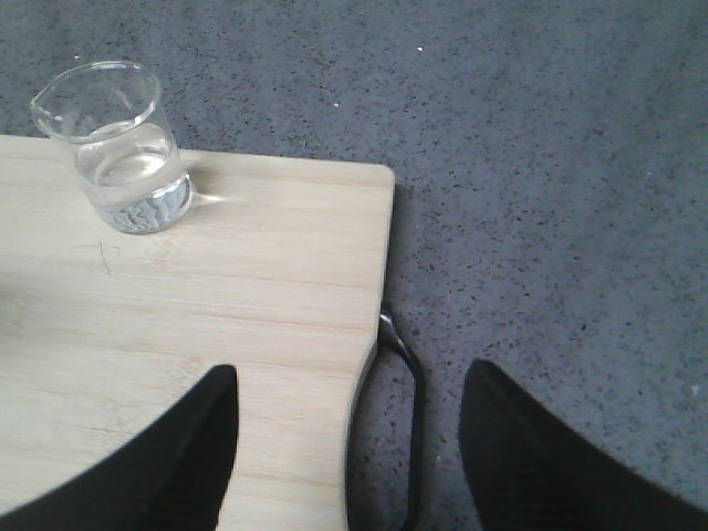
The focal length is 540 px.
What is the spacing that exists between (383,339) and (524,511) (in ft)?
0.466

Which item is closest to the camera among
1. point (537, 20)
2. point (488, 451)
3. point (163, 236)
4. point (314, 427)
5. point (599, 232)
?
point (488, 451)

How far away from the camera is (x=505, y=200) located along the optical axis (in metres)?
0.288

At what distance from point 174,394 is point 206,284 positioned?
5.0 centimetres

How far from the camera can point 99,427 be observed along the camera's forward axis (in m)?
0.195

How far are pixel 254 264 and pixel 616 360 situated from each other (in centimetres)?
16.0

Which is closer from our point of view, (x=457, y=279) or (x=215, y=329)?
(x=215, y=329)

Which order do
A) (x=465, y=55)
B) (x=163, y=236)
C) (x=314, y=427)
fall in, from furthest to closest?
(x=465, y=55) → (x=163, y=236) → (x=314, y=427)

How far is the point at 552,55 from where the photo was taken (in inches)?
14.63

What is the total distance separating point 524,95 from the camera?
1.130ft

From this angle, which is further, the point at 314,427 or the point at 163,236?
the point at 163,236

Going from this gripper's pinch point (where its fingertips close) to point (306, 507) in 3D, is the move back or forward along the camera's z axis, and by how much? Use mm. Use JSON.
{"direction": "forward", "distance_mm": 60}

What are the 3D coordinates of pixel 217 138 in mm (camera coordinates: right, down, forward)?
(-83, -68, 322)

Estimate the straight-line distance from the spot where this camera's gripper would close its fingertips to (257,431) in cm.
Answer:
9.0

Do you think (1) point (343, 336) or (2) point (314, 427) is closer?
(2) point (314, 427)

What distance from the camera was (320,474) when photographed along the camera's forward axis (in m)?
0.183

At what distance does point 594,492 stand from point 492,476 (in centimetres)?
3.3

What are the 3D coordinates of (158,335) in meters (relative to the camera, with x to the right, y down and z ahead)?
(-0.080, 0.033, 0.219)

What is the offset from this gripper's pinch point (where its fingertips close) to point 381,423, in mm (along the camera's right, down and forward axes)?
(9, 35, 96)

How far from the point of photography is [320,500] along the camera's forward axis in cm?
17.8

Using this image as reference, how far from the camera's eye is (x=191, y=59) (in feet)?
1.227

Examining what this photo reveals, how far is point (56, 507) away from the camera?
6.6 centimetres

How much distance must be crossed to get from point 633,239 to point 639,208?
0.023 meters

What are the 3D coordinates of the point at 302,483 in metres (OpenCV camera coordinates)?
(-0.018, 0.077, 0.182)

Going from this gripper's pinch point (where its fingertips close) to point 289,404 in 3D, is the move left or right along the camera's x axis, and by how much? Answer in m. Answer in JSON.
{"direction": "left", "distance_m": 0.026}

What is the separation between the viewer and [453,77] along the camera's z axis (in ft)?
1.175
